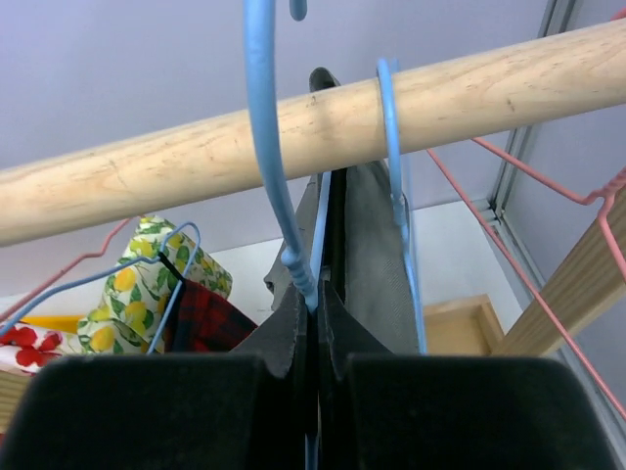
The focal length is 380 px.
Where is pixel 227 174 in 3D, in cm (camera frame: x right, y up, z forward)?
(-3.1, 2.2, 13.1)

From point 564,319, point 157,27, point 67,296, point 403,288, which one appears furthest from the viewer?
point 67,296

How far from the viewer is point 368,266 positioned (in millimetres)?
186

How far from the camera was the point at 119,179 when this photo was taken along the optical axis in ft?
0.432

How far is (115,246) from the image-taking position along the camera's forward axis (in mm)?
774

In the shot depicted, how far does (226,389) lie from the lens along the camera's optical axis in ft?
0.106

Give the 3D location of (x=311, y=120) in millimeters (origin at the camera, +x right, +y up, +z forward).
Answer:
(-2, 39, 126)

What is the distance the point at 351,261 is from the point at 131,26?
0.453 metres

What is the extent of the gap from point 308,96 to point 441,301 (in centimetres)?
61.8

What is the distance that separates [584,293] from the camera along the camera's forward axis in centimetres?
29.6

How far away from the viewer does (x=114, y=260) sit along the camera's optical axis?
0.811m

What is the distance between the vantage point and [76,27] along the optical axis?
452mm

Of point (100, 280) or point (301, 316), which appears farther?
point (100, 280)

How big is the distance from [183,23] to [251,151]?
435mm

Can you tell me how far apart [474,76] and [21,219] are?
15.9 cm

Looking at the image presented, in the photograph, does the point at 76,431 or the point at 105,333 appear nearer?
the point at 76,431

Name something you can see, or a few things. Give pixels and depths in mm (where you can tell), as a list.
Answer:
- rail (197, 158): 130 mm
- grey skirt (372, 246): 191 mm
- blue hanger (269, 147)

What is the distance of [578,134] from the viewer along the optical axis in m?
0.552
